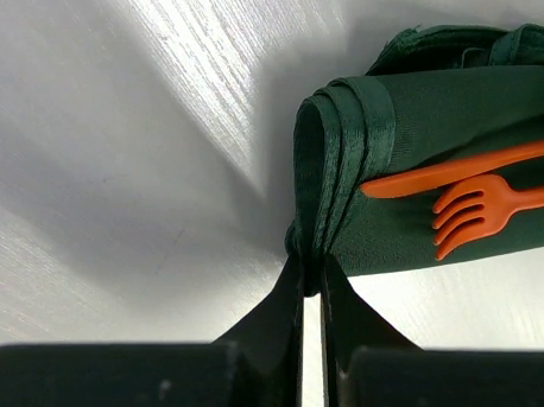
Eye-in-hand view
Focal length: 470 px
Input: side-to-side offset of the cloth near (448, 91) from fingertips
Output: 4 cm right
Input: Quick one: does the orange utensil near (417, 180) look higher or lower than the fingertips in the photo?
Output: higher
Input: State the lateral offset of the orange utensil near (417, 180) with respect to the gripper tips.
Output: 3 cm right
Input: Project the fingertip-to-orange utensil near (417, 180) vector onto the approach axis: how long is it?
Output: 1 cm
